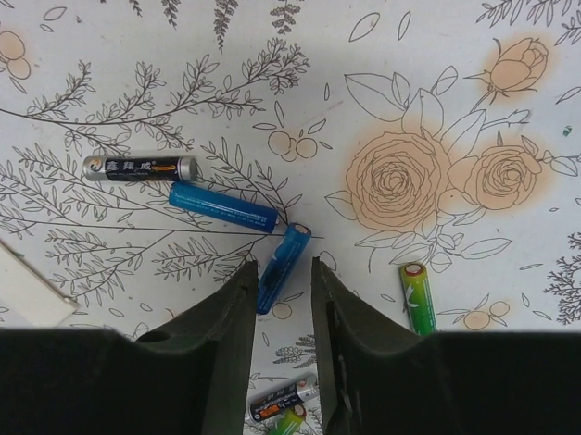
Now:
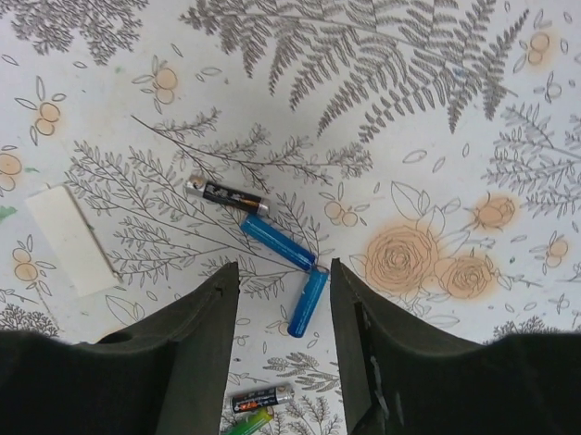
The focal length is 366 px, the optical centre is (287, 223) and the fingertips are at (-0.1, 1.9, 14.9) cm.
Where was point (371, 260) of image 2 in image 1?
[356, 194]
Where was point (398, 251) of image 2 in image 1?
[390, 170]
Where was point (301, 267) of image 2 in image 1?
[263, 230]
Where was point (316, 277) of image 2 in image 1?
[291, 238]
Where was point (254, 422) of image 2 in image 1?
[284, 427]
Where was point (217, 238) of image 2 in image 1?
[156, 225]
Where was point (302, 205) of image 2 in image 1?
[237, 149]
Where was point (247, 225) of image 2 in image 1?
[174, 197]
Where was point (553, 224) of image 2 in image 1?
out of view
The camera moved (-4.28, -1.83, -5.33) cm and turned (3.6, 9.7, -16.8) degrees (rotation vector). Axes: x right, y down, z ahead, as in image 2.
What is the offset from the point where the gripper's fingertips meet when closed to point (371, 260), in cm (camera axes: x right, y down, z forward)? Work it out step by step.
In image 1: (356, 194)
Lens distortion: small
Without the rotation = (356, 194) rotated by (-3.6, -9.7, 16.8) degrees = (296, 229)
Shift in x = 296 - 371 = -75 px
Pixels from centre = 296 - 287 = 9 px
Depth = (focal length × move right - pixels from centre × move ahead) / shift = (366 × (-4.28) - 9 × (-5.33)) / (-75) = (-1566.48 - (-47.97)) / (-75) = -1518.51 / (-75) = 20.2 cm
Right of the camera = (x - centre x) × depth / focal length = (371 - 287) × 20.2 / 366 = 4.6 cm
Down from the camera = (y - centre y) × depth / focal length = (260 - 223) × 20.2 / 366 = 2.0 cm
Offset = (right, down, depth) - fingertips = (4.6, 2.0, 20.2) - (-0.1, 1.9, 14.9) = (4.7, 0.1, 5.3) cm
Would closing now pinch that exact spot? no
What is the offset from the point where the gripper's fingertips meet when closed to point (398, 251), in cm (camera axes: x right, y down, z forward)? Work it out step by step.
In image 1: (390, 170)
Lens distortion: small
Without the rotation = (390, 170) rotated by (-3.6, -9.7, 16.8) degrees = (333, 216)
Shift in x = 333 - 398 = -65 px
Pixels from centre = 333 - 287 = 46 px
Depth = (focal length × move right - pixels from centre × move ahead) / shift = (366 × (-4.28) - 46 × (-5.33)) / (-65) = (-1566.48 - (-245.18)) / (-65) = -1321.3 / (-65) = 20.3 cm
Right of the camera = (x - centre x) × depth / focal length = (398 - 287) × 20.3 / 366 = 6.2 cm
Down from the camera = (y - centre y) × depth / focal length = (251 - 223) × 20.3 / 366 = 1.6 cm
Offset = (right, down, depth) - fingertips = (6.2, 1.6, 20.3) - (-0.1, 1.9, 14.9) = (6.3, -0.3, 5.4) cm
Would closing now pinch that exact spot? no
